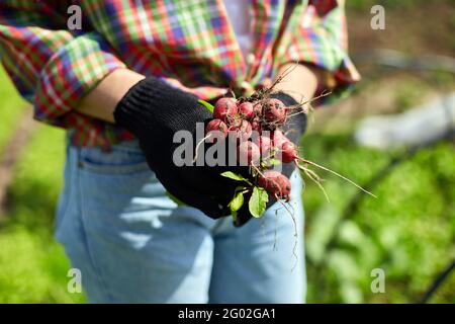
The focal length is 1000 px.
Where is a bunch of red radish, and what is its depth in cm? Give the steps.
Position in the image: (261, 148)
Edges: (226, 97), (291, 215)
Span in pixels = sqrt((291 - 226)^2 + (215 - 97)^2) = 135 px
Physical span ≈ 16.8 cm
Distance from the camera = focal length * physical span / span in pixels = 1000 * 16.8 / 135 = 124.4 cm
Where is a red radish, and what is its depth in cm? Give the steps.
Position in the image: (275, 184)
Edges: (260, 175), (289, 193)
Span in pixels = sqrt((289 - 260)^2 + (193 - 175)^2) = 34 px
Physical span ≈ 4.3 cm
Distance from the camera = focal length * physical span / span in pixels = 1000 * 4.3 / 34 = 126.5 cm
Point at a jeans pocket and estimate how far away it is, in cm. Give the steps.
Position in the image: (113, 159)
Edges: (79, 160), (145, 159)
Span in pixels = sqrt((145 - 79)^2 + (160 - 159)^2) = 66 px
Physical span ≈ 9.3 cm
Distance from the camera = focal length * physical span / span in pixels = 1000 * 9.3 / 66 = 140.9 cm
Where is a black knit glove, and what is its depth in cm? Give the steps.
Position in the image: (159, 146)
Edges: (138, 83), (215, 218)
Span in pixels = sqrt((215 - 138)^2 + (218 - 83)^2) = 155 px
Physical span ≈ 20.2 cm
Distance from the camera = focal length * physical span / span in pixels = 1000 * 20.2 / 155 = 130.3 cm
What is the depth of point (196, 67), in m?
1.432
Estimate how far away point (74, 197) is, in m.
1.463
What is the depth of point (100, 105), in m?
1.362
